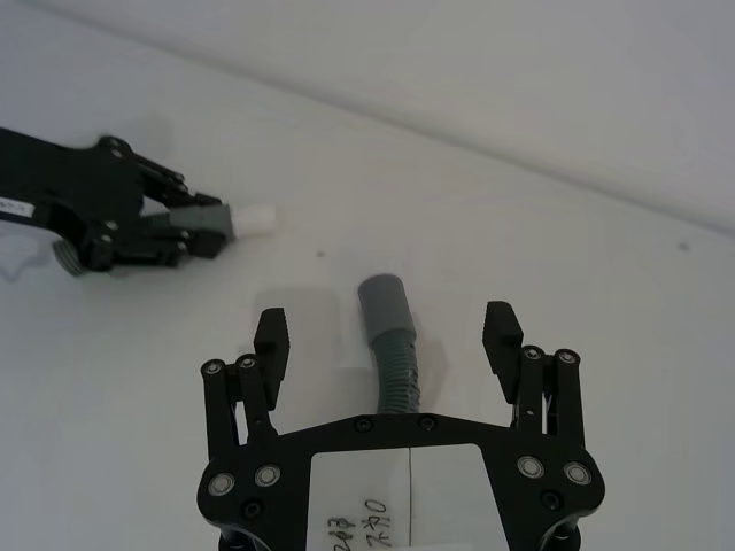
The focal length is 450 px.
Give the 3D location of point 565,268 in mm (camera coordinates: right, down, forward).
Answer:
(130, -5, 299)

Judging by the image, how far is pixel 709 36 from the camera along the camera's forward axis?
0.830 ft

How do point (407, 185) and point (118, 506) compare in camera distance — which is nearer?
point (118, 506)

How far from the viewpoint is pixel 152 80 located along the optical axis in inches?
14.52

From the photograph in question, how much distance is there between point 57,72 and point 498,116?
13.92 inches

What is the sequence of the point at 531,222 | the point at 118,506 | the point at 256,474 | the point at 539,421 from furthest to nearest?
the point at 531,222, the point at 118,506, the point at 539,421, the point at 256,474

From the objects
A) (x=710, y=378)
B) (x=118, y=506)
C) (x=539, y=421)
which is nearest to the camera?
(x=539, y=421)

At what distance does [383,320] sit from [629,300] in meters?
0.17

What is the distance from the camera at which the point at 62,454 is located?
0.674ft

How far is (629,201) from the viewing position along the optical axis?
34.2 cm

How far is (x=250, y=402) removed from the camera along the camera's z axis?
13.7 cm

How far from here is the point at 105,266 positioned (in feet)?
0.72

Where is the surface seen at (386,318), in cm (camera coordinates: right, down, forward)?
(0.9, 2.3, 23.7)

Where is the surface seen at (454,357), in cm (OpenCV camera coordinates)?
(4.7, 4.6, 25.3)

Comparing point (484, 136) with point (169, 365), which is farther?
point (484, 136)

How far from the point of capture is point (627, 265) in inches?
11.99

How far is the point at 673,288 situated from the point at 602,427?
12.2cm

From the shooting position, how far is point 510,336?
0.16 metres

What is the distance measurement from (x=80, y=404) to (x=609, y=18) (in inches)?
14.06

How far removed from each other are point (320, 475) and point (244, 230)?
201mm

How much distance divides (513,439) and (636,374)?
7.40 inches

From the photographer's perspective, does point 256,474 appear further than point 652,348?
No

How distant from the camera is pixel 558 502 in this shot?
0.10 metres
